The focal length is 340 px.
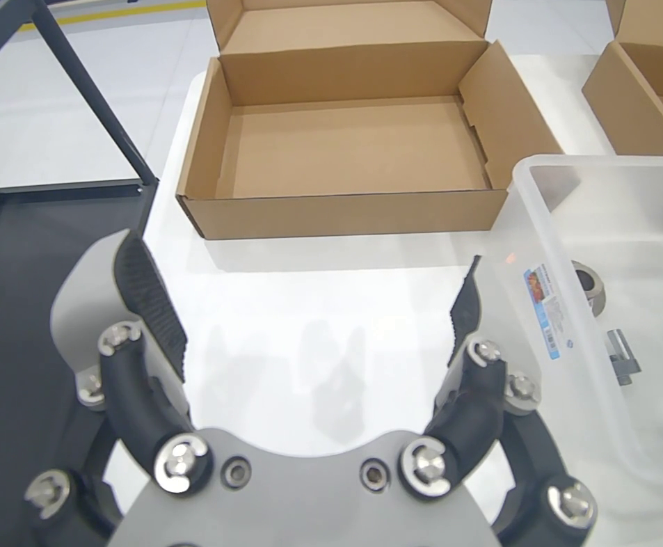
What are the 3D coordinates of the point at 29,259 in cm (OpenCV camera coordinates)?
(-52.7, -2.1, 50.8)

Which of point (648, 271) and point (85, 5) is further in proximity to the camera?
point (85, 5)

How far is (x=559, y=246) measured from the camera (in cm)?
21.4

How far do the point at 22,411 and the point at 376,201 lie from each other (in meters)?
0.532

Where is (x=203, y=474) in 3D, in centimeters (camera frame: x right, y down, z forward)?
(-2.4, 3.8, 6.3)

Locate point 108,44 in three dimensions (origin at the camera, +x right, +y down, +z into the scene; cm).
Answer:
(-107.5, -110.9, 136.0)

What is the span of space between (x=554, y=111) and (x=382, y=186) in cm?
25.0

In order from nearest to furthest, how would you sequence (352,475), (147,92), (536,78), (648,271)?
(352,475)
(648,271)
(536,78)
(147,92)

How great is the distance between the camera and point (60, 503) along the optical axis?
0.066 meters

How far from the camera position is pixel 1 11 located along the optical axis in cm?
25.0

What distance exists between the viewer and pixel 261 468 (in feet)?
0.214

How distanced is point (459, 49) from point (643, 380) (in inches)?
14.23

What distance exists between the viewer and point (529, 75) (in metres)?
0.440

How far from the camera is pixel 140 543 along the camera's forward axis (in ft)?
0.189

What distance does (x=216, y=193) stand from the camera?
1.100 ft

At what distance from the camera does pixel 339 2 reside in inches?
19.10

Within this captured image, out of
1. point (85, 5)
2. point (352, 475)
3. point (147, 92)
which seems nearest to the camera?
point (352, 475)

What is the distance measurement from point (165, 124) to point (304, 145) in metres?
1.040

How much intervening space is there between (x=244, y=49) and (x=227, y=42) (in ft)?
0.182

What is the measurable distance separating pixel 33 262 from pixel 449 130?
68.1 centimetres

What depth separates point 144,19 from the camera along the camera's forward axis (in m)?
1.467

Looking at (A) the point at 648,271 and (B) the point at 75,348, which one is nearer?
(B) the point at 75,348

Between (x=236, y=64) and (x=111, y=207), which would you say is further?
(x=111, y=207)
